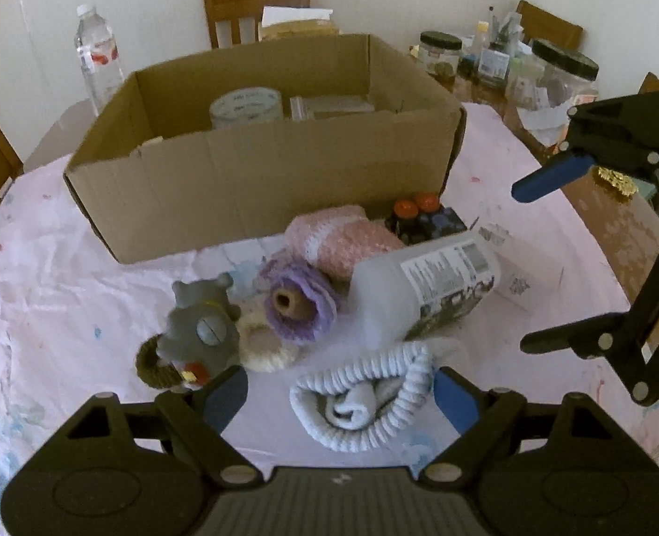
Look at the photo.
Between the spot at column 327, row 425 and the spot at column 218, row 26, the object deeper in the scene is the spot at column 218, row 26.
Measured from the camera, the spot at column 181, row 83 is 34.1 cm away.
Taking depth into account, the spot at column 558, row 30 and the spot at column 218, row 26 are 125.6 cm apart.
